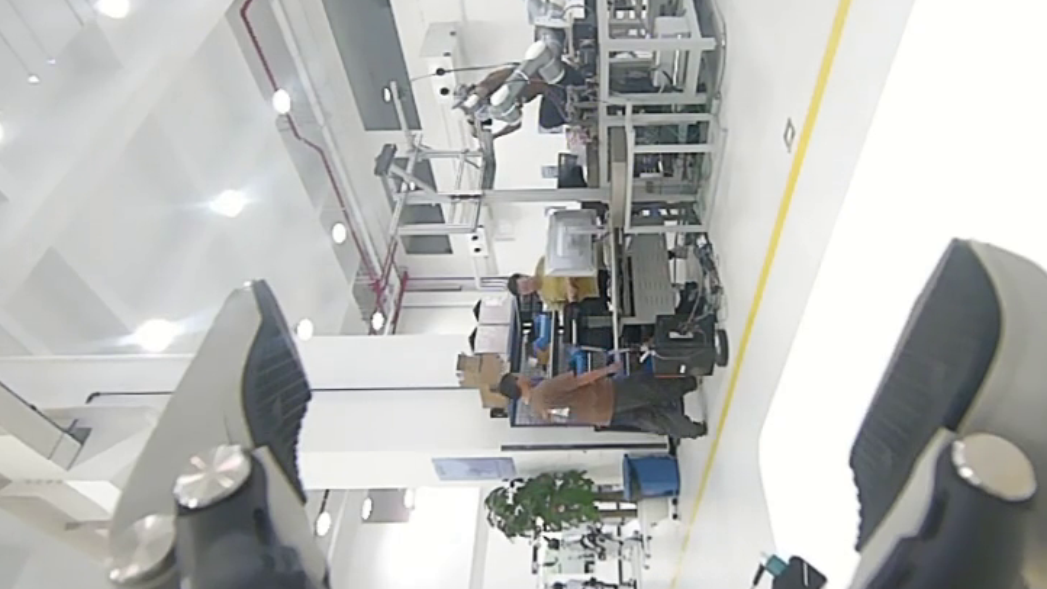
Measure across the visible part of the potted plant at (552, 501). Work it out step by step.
True size ≈ 109.4 cm
Edge pixels: (488, 515), (599, 492)
Apparent size = √((599 - 488)² + (515 - 492)²) = 113 px
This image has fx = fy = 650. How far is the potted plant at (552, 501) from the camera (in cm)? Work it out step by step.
Distance from the camera = focal length × true size / apparent size = 650 × 109.4 / 113 = 629.3 cm
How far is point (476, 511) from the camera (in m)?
7.65
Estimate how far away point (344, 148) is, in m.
7.89
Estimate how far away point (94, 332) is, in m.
5.37
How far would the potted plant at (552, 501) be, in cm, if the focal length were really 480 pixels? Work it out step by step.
Distance from the camera = focal length × true size / apparent size = 480 × 109.4 / 113 = 464.7 cm
